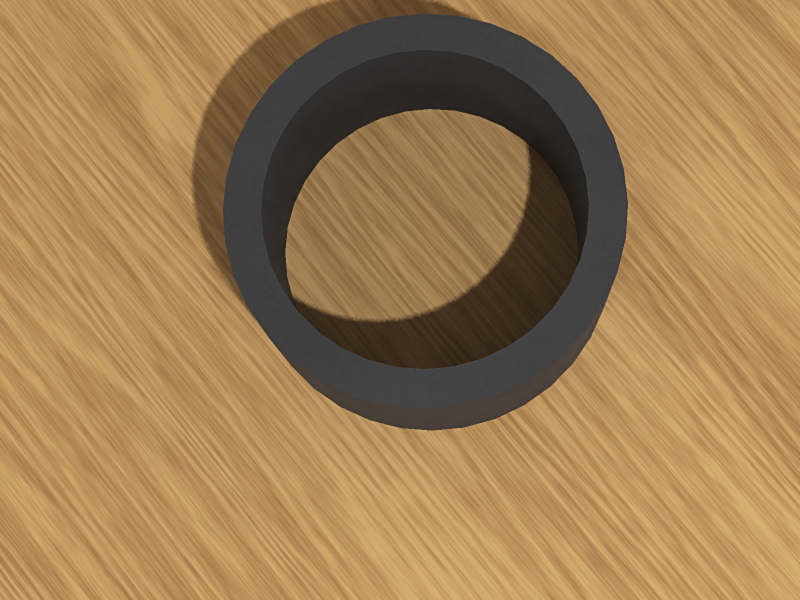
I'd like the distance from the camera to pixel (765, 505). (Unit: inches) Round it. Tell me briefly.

It's about 17 in away.

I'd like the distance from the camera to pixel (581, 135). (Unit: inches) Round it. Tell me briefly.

It's about 16 in away.

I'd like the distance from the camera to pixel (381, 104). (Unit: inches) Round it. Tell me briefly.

It's about 17 in away.

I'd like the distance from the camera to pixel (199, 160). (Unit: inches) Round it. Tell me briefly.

It's about 18 in away.

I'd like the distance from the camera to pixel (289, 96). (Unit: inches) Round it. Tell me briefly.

It's about 16 in away.

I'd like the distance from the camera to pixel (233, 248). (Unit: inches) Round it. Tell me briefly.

It's about 16 in away.

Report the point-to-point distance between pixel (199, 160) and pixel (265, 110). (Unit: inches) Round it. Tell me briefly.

It's about 2 in.

